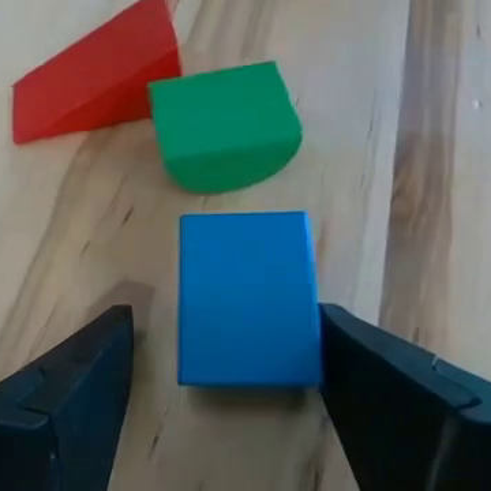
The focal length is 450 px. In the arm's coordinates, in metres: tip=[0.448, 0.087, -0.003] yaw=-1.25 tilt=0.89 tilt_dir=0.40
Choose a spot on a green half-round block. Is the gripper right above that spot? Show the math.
Green half-round block: at (227, 123)
Where the gripper would land: (228, 322)
Gap right in the image ≈ 0.002 m
Gap up in the image ≈ 0.051 m
Image right, in the arm's axes = (cos(yaw), sin(yaw)) = (cos(-1.25), sin(-1.25)) = (0.315, -0.949)
Image up, in the arm's axes = (-sin(yaw), cos(yaw)) = (0.949, 0.315)
Move = gap right × image right + gap up × image up = 0.002 × (0.315, -0.949) + 0.051 × (0.949, 0.315) = (0.049, 0.014) m
Goal = tip + move = (0.448, 0.087) + (0.049, 0.014) = (0.497, 0.101) m
Distance to move = √(0.049² + 0.014²) = 0.051 m
Lined up (within 0.02 m)? 0.051 ≥ 0.02, so no
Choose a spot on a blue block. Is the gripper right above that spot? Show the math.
Blue block: at (246, 296)
Where the gripper would land: (228, 322)
Gap right in the image ≈ 0.004 m
Gap up in the image ≈ 0.001 m
Image right, in the arm's axes = (cos(yaw), sin(yaw)) = (cos(-1.25), sin(-1.25)) = (0.315, -0.949)
Image up, in the arm's axes = (-sin(yaw), cos(yaw)) = (0.949, 0.315)
Move = gap right × image right + gap up × image up = 0.004 × (0.315, -0.949) + 0.001 × (0.949, 0.315) = (0.002, -0.003) m
Goal = tip + move = (0.448, 0.087) + (0.002, -0.003) = (0.450, 0.084) m
Distance to move = √(0.002² + (-0.003)²) = 0.004 m
Lined up (within 0.02 m)? 0.004 < 0.02, so yes
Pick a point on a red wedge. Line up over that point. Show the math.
Red wedge: at (98, 83)
Where the gripper would land: (228, 322)
Gap right in the image ≈ -0.037 m
Gap up in the image ≈ 0.076 m
Image right, in the arm's axes = (cos(yaw), sin(yaw)) = (cos(-1.25), sin(-1.25)) = (0.315, -0.949)
Image up, in the arm's axes = (-sin(yaw), cos(yaw)) = (0.949, 0.315)
Move = gap right × image right + gap up × image up = -0.037 × (0.315, -0.949) + 0.076 × (0.949, 0.315) = (0.060, 0.059) m
Goal = tip + move = (0.448, 0.087) + (0.060, 0.059) = (0.508, 0.146) m
Distance to move = √(0.060² + 0.059²) = 0.084 m
Lined up before moving (within 0.02 m)? 0.084 ≥ 0.02, so no
